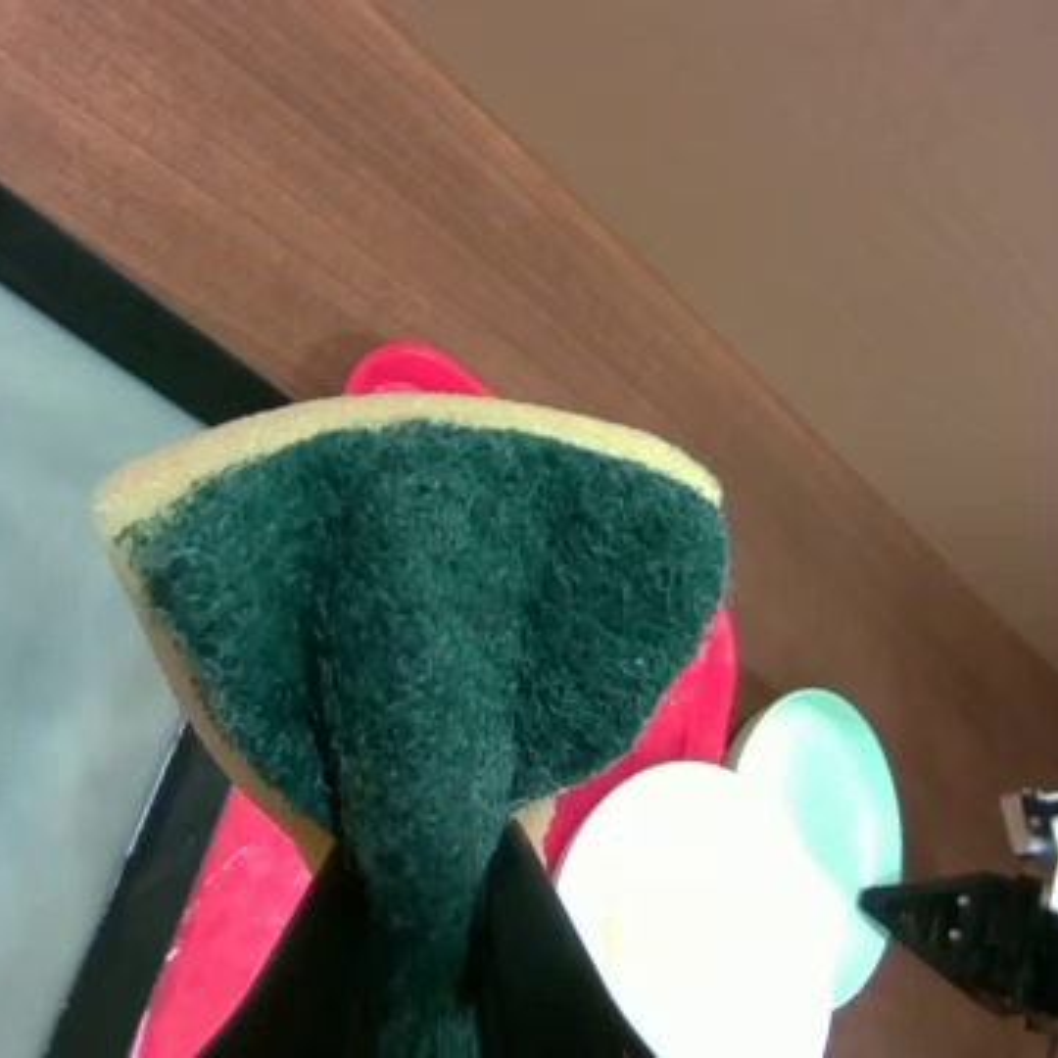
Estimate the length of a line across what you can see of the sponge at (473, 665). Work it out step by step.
Actual size ≈ 5.1 cm
Opposite edges: (248, 791), (725, 525)
Size in the image = √((725 − 248)² + (791 − 525)²) = 546 px
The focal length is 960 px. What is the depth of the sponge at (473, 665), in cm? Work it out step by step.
Distance = focal length × actual size / size in the image = 960 × 5.1 / 546 = 9.0 cm
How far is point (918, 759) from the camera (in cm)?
72.3
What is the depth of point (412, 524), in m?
0.083
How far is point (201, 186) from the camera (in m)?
0.405
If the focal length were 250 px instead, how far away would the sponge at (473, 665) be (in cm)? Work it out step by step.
Distance = focal length × actual size / size in the image = 250 × 5.1 / 546 = 2.3 cm
